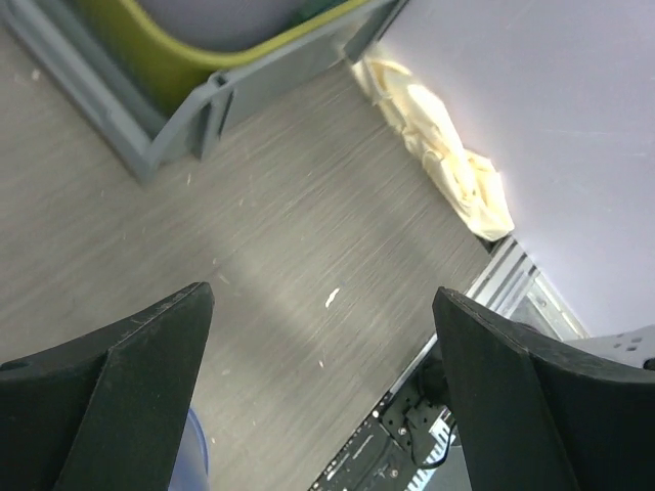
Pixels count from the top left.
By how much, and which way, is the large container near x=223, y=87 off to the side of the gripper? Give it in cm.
9.7 cm left

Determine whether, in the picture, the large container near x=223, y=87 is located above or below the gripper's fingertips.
above

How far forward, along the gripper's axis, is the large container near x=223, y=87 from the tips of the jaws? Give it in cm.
27.4 cm

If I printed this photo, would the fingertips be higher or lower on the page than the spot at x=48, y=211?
lower

